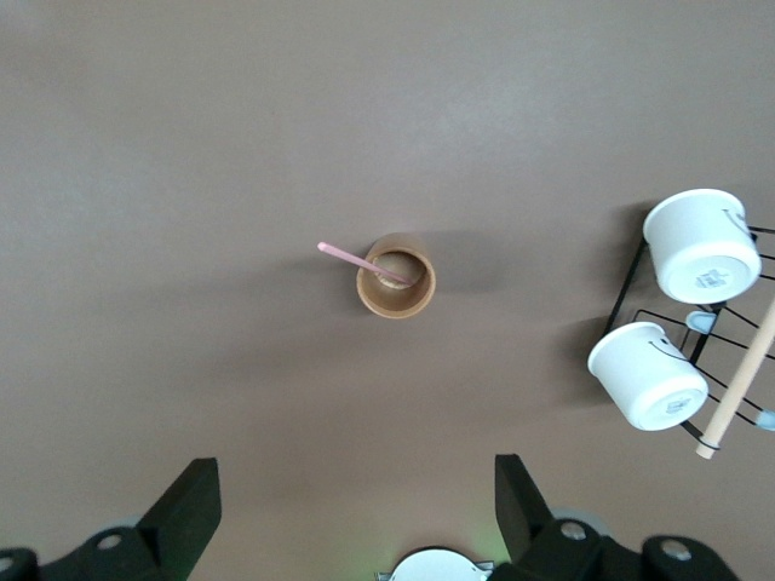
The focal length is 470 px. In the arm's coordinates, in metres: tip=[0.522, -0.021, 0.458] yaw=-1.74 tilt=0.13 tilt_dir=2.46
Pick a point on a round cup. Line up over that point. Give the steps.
Round cup: pixel (647, 375)
Going straight down, the gripper lands at: (400, 260)
Offset right in the picture ≈ 0.257 m
Offset up in the picture ≈ -0.100 m
Picture right, in the arm's axes = (cos(yaw), sin(yaw)) = (cos(-1.74), sin(-1.74)) = (-0.168, -0.986)
Picture up, in the arm's axes = (-sin(yaw), cos(yaw)) = (0.986, -0.168)
Move = offset right × picture right + offset up × picture up = 0.257 × (-0.168, -0.986) + (-0.100) × (0.986, -0.168) = (-0.142, -0.237) m
Target = tip + move = (0.522, -0.021) + (-0.142, -0.237) = (0.380, -0.258) m
Length of the move = √((-0.142)² + (-0.237)²) = 0.276 m
Lined up already (within 0.02 m)? 0.276 ≥ 0.02, so no
